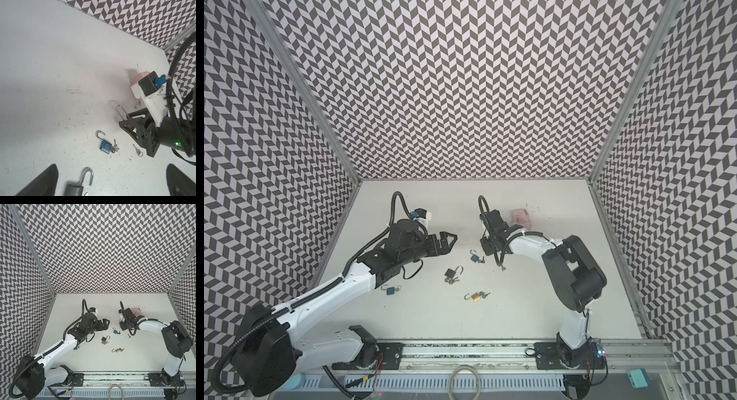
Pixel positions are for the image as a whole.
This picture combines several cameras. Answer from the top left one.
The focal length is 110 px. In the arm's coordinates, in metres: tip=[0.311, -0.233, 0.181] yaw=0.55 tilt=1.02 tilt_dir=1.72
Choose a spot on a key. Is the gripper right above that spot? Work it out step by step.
Key: at (137, 150)
Spot straight below the gripper: (65, 166)
Offset right in the image ≈ 0.200 m
Offset up in the image ≈ 0.038 m
Image right, in the arm's axes = (cos(yaw), sin(yaw)) = (cos(0.55), sin(0.55)) = (0.853, 0.523)
Image up, in the arm's axes = (-sin(yaw), cos(yaw)) = (-0.523, 0.853)
Move = offset right · image right + offset up · image up = 0.200 · (0.853, 0.523) + 0.038 · (-0.523, 0.853) = (0.151, 0.137) m
Target = tip + move = (0.311, -0.233) + (0.151, 0.137) = (0.462, -0.096) m
Distance to move = √(0.151² + 0.137²) = 0.204 m
Lined up (within 0.02 m)? 0.204 ≥ 0.02, so no
